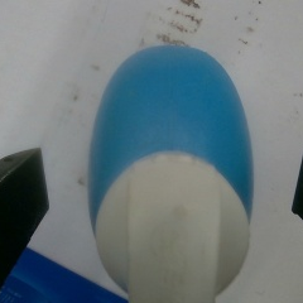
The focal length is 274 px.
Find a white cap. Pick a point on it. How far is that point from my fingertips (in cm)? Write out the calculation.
Where the fingertips would meet: pixel (167, 167), depth ~ 11.2 cm
White cap: pixel (172, 232), depth ~ 5.0 cm
Forward = object depth - fingertip depth = 5.0 - 11.2 = -6.2 cm
Right of the fingertips ~ -0.5 cm
Down from the fingertips ~ 0.8 cm
Straight-line distance = sqrt(forward**2 + right**2 + down**2) = sqrt((-6.2)**2 + (-0.5)**2 + 0.8**2) = 6.3 cm
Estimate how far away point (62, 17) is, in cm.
23.4
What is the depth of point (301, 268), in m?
0.246
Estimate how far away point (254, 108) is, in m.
0.230
